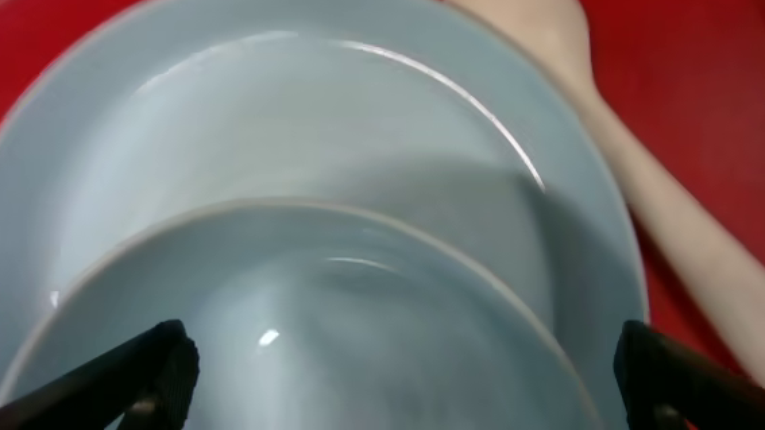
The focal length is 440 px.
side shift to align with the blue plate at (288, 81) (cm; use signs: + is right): -3.4
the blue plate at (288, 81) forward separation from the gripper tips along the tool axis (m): 0.059
